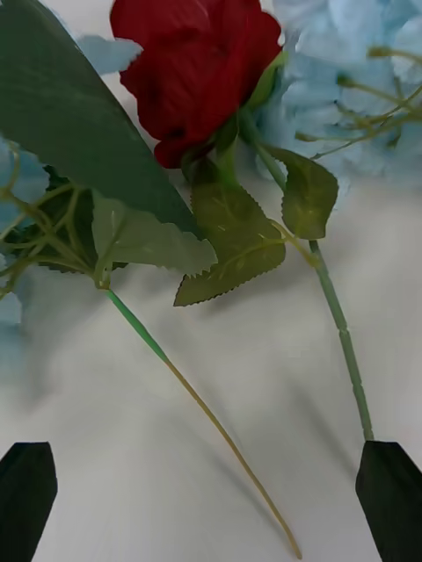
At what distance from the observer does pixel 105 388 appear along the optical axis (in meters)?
0.195

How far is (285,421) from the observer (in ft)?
0.695

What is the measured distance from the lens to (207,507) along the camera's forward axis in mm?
203

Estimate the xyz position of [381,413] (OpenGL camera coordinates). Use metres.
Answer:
(0.112, -0.086, -0.222)

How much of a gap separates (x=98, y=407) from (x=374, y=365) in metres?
0.172

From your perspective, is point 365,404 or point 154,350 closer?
point 154,350

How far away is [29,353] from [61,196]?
0.090m

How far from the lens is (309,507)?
8.39 inches

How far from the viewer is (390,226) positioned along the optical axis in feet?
0.742

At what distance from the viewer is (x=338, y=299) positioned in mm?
219

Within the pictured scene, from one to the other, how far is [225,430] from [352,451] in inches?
3.36

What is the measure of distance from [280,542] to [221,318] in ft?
0.471

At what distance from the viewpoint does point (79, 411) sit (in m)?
0.193

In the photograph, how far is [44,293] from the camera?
0.192 metres

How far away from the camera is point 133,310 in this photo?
19.9 centimetres

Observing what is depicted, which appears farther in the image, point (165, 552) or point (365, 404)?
point (365, 404)

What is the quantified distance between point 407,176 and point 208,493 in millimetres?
239

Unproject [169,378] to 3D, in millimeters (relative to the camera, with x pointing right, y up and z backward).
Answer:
(-23, -57, -201)

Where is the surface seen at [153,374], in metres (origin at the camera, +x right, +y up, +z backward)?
(-0.032, -0.054, -0.200)

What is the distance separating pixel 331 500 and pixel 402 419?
7.0cm
